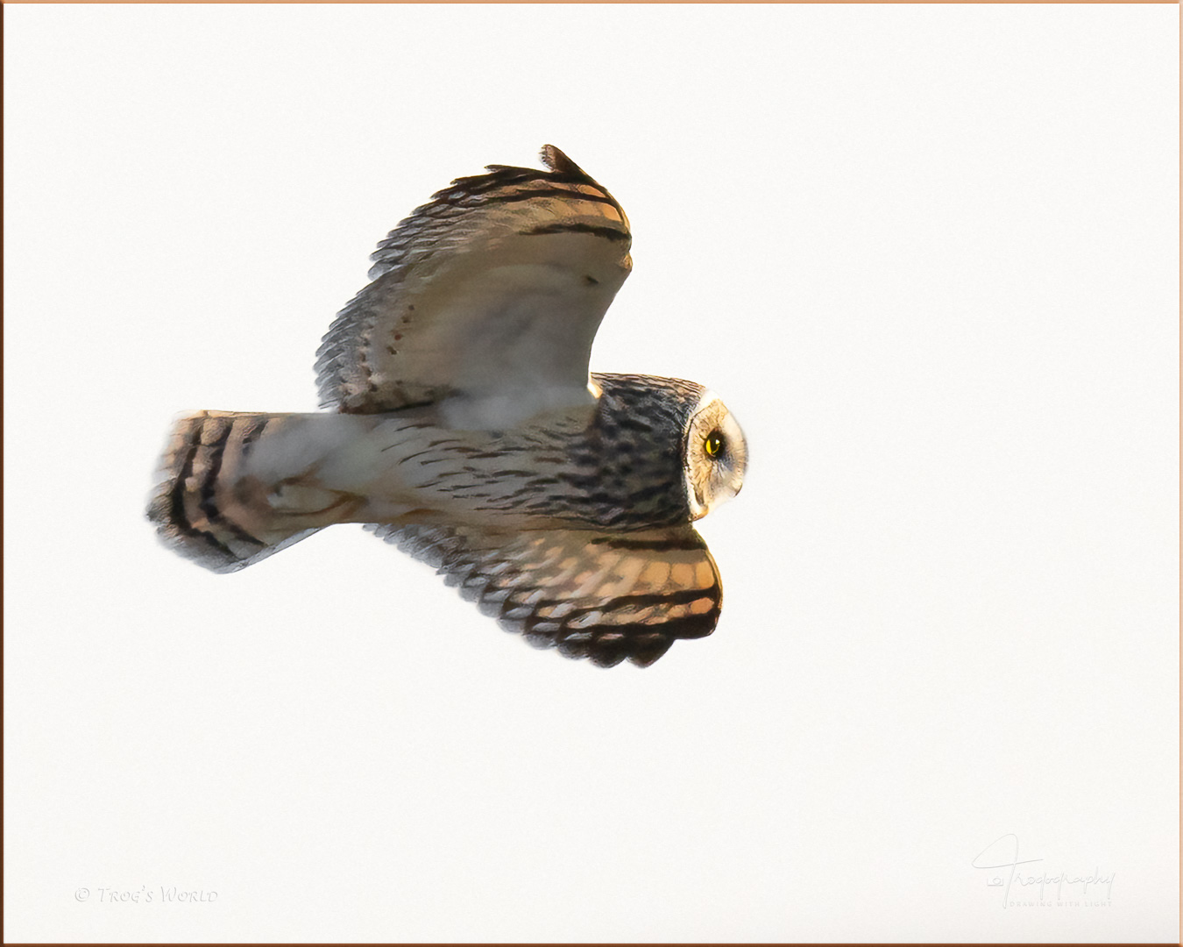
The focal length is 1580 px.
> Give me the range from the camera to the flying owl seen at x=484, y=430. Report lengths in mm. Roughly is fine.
Approximately 1006 millimetres.
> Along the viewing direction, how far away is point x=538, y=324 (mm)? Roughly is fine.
Around 984 millimetres.
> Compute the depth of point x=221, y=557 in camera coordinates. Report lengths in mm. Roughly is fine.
Around 1024 millimetres.
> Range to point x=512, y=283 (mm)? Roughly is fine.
Around 964 millimetres.
